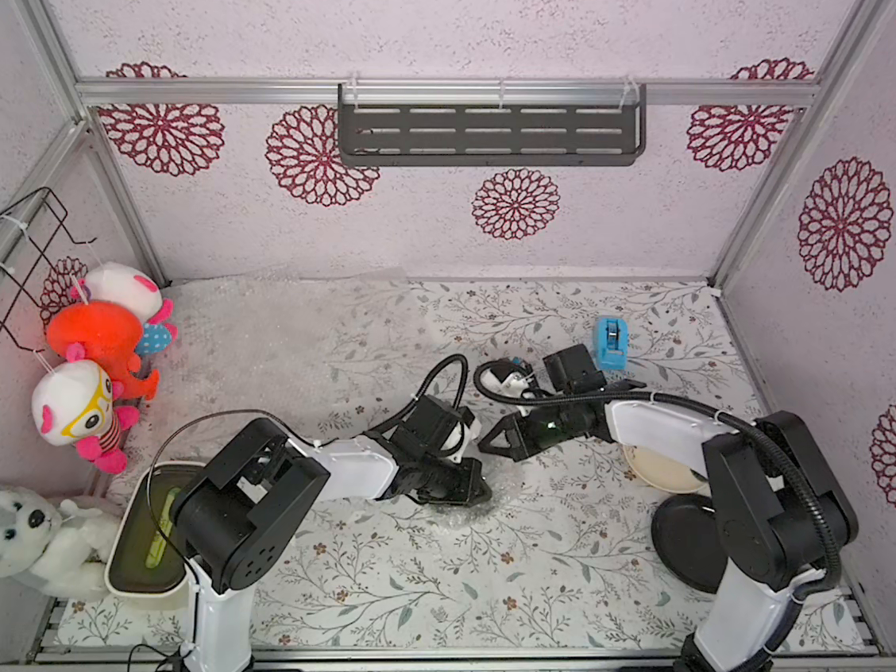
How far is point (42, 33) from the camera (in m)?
0.858
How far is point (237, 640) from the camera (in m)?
0.623
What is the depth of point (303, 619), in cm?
82.3
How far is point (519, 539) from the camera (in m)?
0.898
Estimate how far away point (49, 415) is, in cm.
80.1
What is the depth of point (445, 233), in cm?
120.6
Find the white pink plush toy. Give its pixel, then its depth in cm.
(127, 286), 96.1 cm
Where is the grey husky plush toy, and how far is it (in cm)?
(61, 549), 77.2 cm
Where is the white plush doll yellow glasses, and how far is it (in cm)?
(72, 403), 81.4 cm
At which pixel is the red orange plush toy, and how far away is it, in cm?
(104, 334), 91.2 cm
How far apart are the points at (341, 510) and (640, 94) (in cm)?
80.7
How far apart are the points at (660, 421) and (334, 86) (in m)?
0.677
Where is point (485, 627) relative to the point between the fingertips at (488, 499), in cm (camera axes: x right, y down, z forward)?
-1.7, 14.9, -10.3
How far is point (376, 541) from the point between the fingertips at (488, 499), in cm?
18.4
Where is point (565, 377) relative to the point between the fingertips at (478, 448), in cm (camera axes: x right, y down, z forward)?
10.5, -11.8, -11.9
